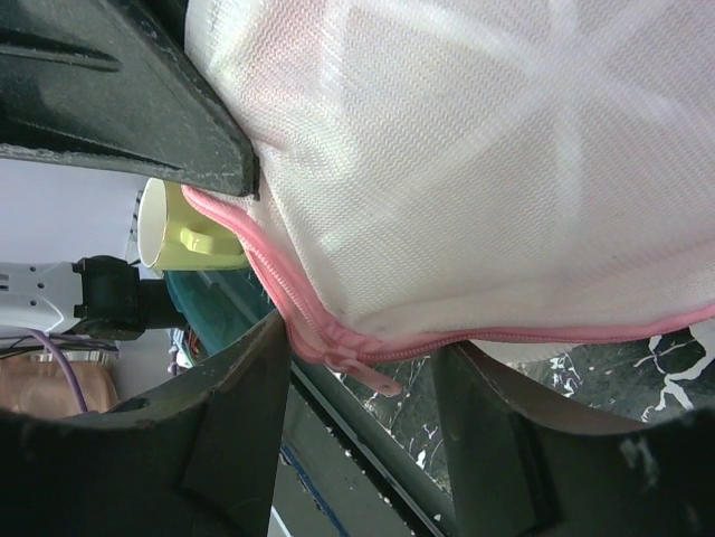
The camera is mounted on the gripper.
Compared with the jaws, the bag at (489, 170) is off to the right.
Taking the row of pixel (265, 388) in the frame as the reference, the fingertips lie above it.
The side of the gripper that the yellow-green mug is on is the left.
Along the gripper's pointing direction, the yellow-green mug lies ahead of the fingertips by 6.7 inches.
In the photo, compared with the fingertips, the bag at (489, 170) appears higher.
